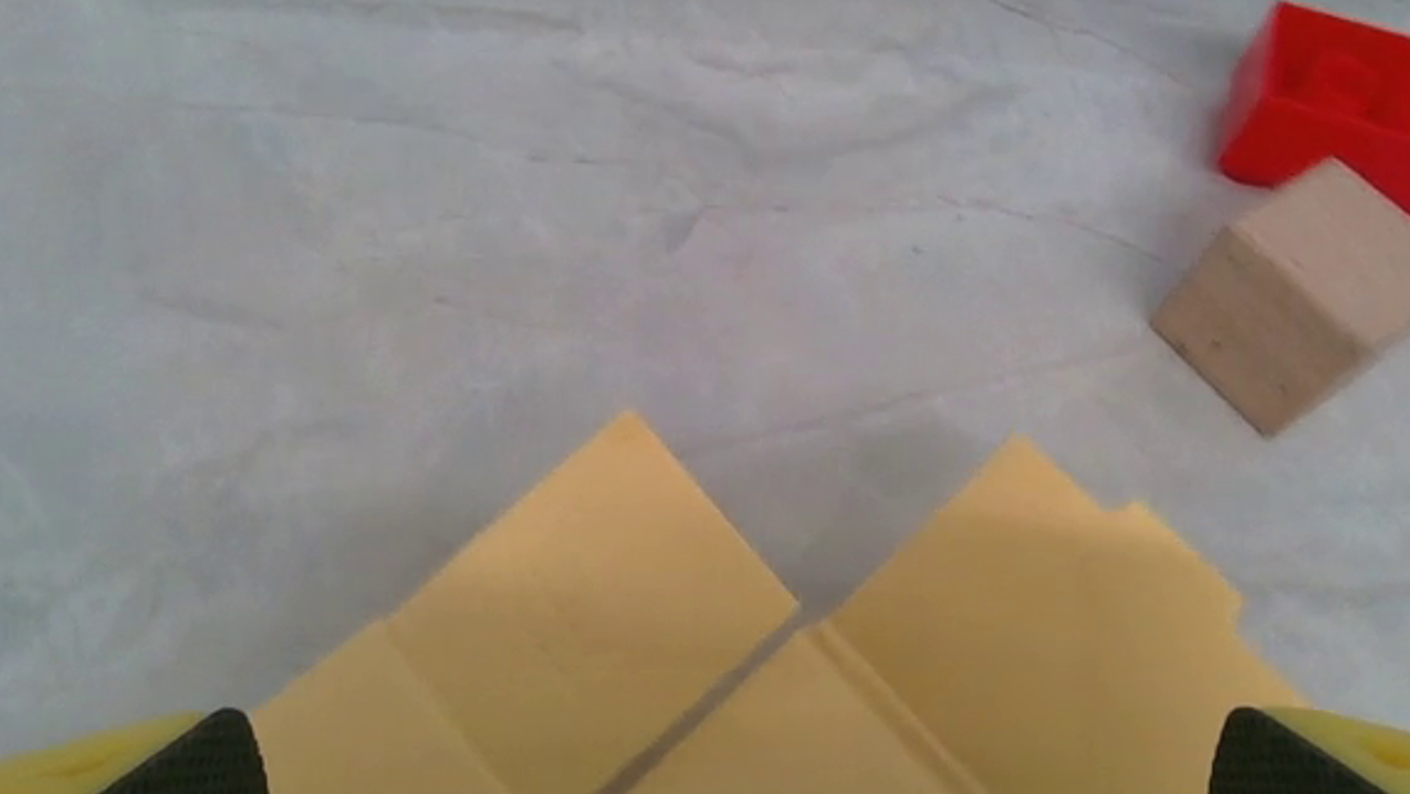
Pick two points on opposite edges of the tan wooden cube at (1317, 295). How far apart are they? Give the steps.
Physical size ≈ 3.0 cm
Opposite edges: (1247, 213), (1372, 360)
Size in pixels = √((1372 − 1247)² + (360 − 213)²) = 193 px
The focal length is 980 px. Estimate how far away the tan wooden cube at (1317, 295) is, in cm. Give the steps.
Distance from the camera = focal length × physical size / size in pixels = 980 × 3.0 / 193 = 15.2 cm
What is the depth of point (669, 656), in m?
0.127
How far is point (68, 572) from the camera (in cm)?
14.8
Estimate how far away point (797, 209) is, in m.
0.192
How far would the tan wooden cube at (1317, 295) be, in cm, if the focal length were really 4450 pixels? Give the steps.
Distance from the camera = focal length × physical size / size in pixels = 4450 × 3.0 / 193 = 69.2 cm
